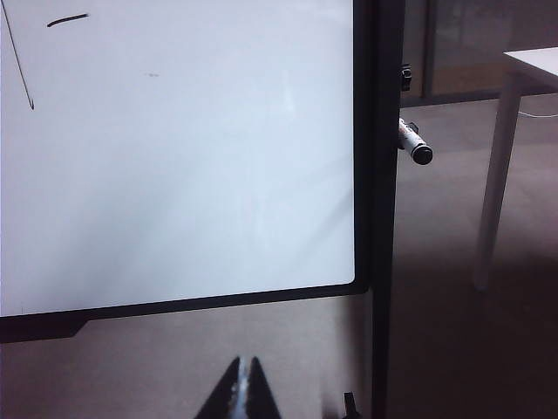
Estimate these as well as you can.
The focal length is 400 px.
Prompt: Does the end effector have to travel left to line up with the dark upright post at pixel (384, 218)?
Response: no

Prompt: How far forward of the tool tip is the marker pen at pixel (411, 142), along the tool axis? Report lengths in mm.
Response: Approx. 259 millimeters.

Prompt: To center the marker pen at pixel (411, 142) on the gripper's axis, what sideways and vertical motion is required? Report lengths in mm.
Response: Move 113 millimeters to the right and 48 millimeters down.

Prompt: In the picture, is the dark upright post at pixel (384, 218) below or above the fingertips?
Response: The dark upright post at pixel (384, 218) appears above the fingertips in the picture.

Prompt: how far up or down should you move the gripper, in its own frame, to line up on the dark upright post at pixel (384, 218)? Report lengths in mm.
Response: Shift 134 millimeters down.

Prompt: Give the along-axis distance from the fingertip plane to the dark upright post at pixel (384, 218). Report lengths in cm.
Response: Approximately 27.2 centimeters.

